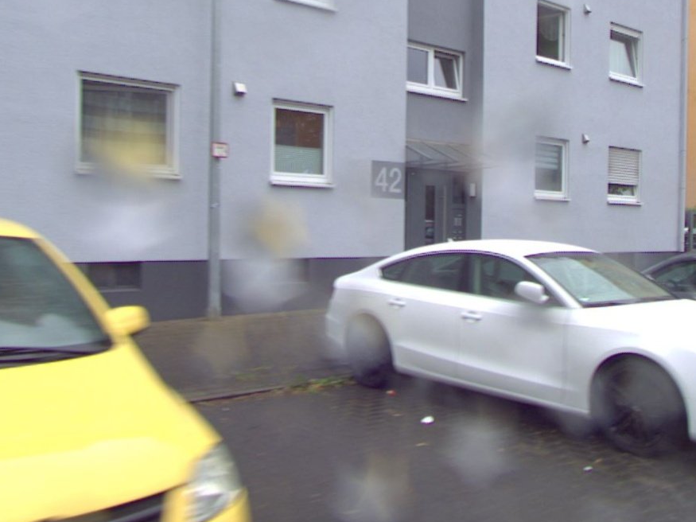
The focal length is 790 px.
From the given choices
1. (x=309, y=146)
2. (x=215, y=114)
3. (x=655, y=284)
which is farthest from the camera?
(x=309, y=146)

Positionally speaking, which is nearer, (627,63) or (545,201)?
(545,201)

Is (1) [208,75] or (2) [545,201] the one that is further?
(2) [545,201]

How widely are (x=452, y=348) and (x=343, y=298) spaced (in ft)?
5.17

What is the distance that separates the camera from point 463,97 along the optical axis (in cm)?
1502

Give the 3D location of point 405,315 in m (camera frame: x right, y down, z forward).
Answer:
(0.52, 0.48, 7.23)

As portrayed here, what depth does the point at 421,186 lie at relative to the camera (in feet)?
47.8

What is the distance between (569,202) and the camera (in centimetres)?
1688

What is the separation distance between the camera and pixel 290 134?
14991 millimetres

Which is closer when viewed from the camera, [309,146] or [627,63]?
[309,146]

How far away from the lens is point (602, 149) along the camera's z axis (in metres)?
17.7

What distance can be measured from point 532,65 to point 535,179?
7.26ft

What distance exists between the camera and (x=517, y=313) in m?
6.26

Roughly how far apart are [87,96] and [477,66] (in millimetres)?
7796

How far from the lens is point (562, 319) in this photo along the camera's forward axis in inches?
233

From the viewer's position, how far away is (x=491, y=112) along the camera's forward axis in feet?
49.7

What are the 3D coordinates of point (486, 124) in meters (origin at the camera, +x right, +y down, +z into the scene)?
(2.64, -2.52, 15.07)

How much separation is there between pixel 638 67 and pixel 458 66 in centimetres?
595

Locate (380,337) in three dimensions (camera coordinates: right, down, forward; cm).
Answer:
(30, 69, 746)

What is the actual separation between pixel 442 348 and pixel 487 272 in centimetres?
80

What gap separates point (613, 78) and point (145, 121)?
11.5 meters

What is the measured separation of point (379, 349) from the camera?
7.48 m

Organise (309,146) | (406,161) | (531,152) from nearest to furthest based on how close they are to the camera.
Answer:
1. (406,161)
2. (309,146)
3. (531,152)
